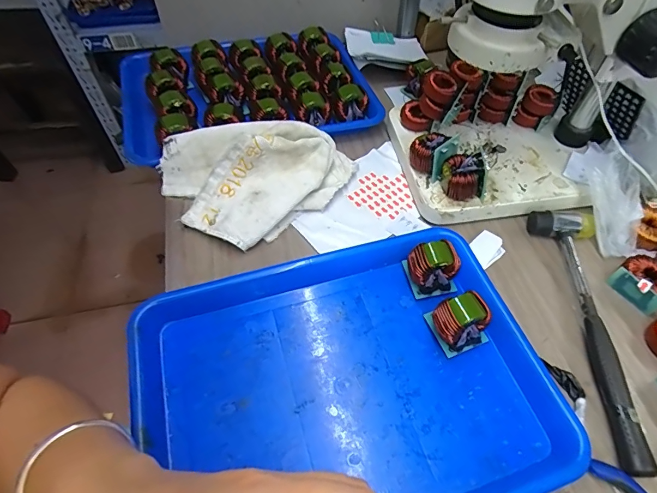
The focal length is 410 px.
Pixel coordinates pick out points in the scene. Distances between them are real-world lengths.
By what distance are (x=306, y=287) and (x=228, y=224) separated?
0.110 meters

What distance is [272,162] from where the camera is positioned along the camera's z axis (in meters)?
0.471

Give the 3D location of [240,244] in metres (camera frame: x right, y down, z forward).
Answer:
(-0.092, -0.002, 0.433)

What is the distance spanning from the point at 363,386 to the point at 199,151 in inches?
12.93

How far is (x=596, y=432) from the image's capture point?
1.103 feet

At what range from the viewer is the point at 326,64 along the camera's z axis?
0.589m

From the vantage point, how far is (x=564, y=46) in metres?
0.369

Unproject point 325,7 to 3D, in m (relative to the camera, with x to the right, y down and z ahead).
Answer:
(-0.004, -0.481, 0.820)

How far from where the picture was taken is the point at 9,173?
5.387ft

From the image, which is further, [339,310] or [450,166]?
[450,166]

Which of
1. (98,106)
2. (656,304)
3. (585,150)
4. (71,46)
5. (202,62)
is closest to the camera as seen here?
(656,304)

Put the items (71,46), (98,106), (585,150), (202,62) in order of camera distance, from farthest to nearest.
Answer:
(98,106), (71,46), (202,62), (585,150)

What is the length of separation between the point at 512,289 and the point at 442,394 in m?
0.144

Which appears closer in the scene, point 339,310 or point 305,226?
point 339,310

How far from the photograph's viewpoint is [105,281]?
127.6 centimetres

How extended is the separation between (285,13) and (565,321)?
73.6 cm

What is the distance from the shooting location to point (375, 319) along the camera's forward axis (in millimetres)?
395

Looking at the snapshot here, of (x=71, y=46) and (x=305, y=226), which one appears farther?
(x=71, y=46)

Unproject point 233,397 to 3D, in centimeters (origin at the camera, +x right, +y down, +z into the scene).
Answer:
(-8.0, 12.8, 35.0)

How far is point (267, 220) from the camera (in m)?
0.444

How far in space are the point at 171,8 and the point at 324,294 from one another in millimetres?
568

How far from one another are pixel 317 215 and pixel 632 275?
1.109ft

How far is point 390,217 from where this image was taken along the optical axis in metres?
0.476
